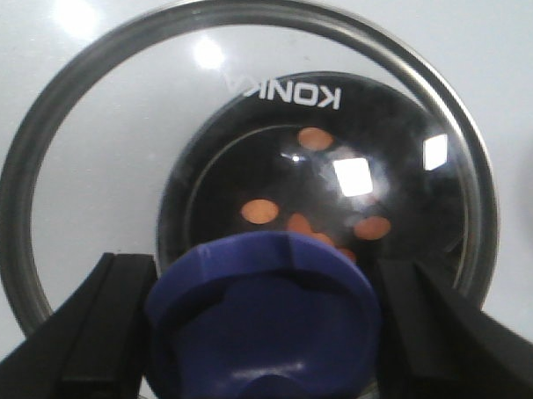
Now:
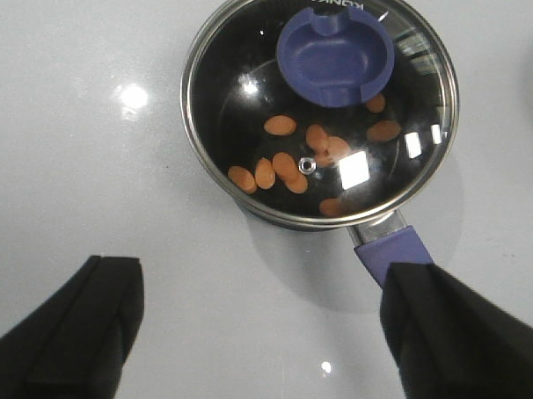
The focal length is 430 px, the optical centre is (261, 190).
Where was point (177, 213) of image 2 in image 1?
hidden
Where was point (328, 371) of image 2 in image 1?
out of view
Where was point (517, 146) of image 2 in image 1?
[509, 260]
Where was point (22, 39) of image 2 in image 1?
out of view
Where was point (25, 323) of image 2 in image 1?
on the gripper
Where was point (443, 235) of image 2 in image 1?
hidden
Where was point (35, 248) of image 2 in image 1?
out of view
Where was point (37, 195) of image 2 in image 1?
out of view
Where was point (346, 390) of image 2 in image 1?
out of view
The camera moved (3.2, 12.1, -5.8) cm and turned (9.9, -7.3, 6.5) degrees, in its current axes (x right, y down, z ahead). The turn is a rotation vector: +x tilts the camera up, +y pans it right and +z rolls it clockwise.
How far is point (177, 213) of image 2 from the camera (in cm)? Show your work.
In image 1: hidden, so can't triangulate
Depth by eye ≈ 34.4 cm
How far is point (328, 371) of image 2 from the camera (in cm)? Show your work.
In image 1: out of view, so can't triangulate
Depth by eye ≈ 31.7 cm
